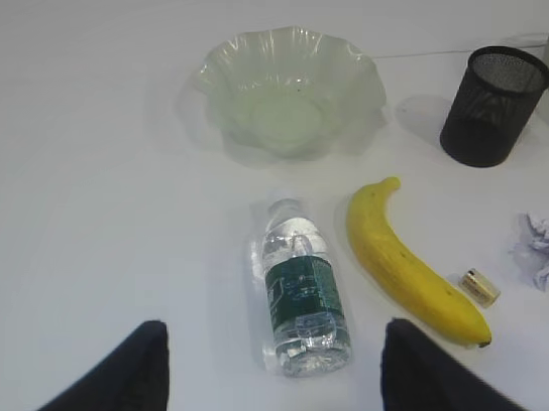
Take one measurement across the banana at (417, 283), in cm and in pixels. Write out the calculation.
Real size ≈ 16.4 cm
Endpoints: (360, 190), (452, 339)
Size in pixels = √((452 - 360)² + (339 - 190)²) = 175 px
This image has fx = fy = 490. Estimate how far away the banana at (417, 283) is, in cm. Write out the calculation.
Depth = focal length · real size / size in pixels = 490 · 16.4 / 175 = 45.9 cm
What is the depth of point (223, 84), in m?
0.597
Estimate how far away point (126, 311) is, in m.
0.445
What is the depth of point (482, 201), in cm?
53.1
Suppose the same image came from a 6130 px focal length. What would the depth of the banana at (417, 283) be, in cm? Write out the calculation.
Depth = focal length · real size / size in pixels = 6130 · 16.4 / 175 = 574.5 cm
